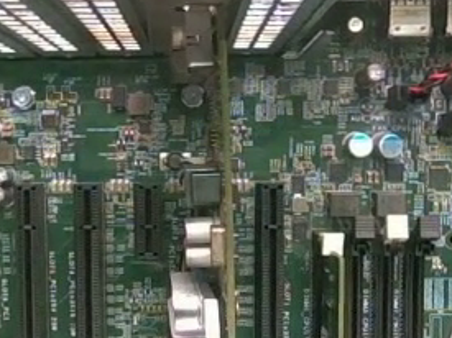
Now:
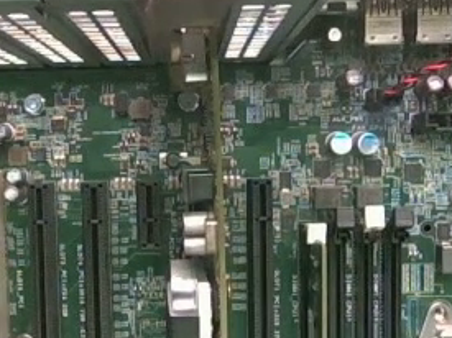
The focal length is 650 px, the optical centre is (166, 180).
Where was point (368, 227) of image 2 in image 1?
[390, 237]
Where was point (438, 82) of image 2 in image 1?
out of view
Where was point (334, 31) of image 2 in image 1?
[355, 21]
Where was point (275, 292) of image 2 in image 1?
[284, 308]
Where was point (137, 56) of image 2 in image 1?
[136, 45]
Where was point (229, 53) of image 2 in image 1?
[238, 42]
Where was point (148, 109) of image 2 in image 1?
[148, 104]
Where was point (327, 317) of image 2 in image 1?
[343, 336]
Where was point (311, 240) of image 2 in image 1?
[326, 251]
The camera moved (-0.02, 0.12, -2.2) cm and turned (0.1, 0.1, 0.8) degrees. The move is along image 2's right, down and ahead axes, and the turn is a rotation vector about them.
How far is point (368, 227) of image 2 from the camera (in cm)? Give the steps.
In image 1: (390, 237)
Lens distortion: small
Without the rotation = (390, 237) rotated by (-0.1, -0.1, -0.8) degrees = (390, 235)
Disparity in x = 390 - 368 = 22 px
Pixels from centre = 390 - 166 = 224 px
Depth = (focal length * move right - pixels from centre * move ahead) / disparity = (650 * (-0.02) - 224 * (-2.2)) / 22 = (-13 - (-492.8)) / 22 = 479.8 / 22 = 21.8 cm
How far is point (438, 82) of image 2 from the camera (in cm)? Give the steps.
In image 1: out of view, so can't triangulate
Depth ~ 22.9 cm
